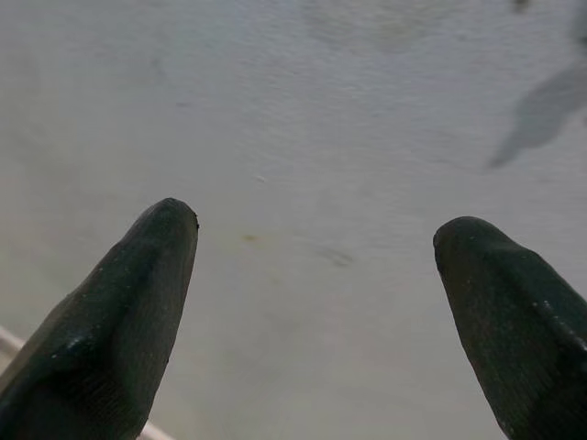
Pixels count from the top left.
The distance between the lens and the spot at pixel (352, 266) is 11.4 inches.
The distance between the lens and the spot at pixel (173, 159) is 12.0 inches.
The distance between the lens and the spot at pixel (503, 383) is 2.8 inches.
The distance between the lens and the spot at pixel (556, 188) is 8.0 inches.
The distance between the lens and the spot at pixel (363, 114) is 8.8 inches.
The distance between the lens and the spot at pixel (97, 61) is 11.1 inches.
